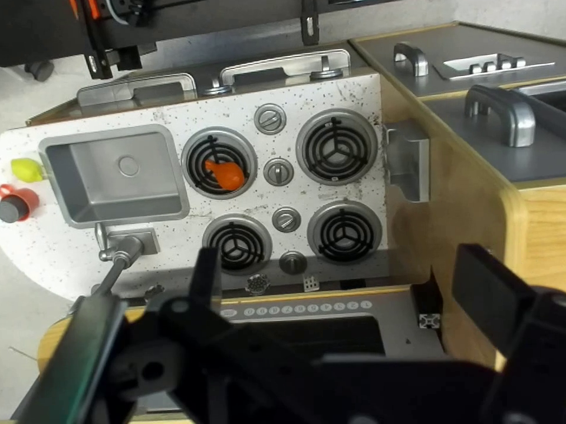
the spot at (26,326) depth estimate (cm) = 170.9
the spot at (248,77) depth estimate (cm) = 78.2
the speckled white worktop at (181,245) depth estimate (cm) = 81.6
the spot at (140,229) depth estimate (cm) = 80.6
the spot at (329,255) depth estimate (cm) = 80.5
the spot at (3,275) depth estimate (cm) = 161.1
